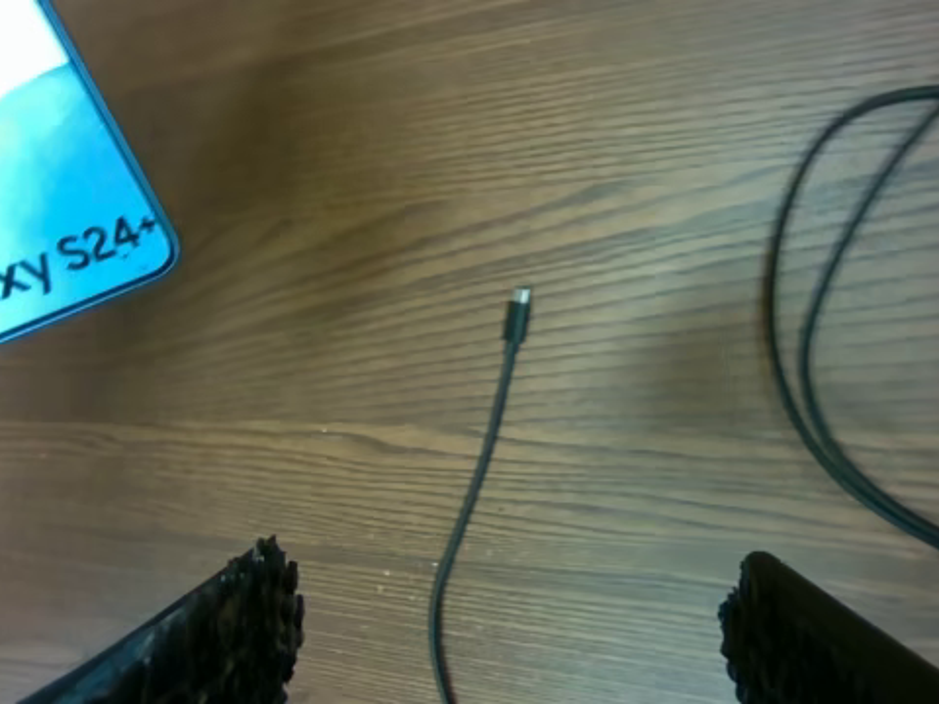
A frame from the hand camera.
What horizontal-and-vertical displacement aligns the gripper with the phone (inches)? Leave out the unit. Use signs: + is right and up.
[-4.9, 1.2]
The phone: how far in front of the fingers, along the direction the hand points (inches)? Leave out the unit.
3.4
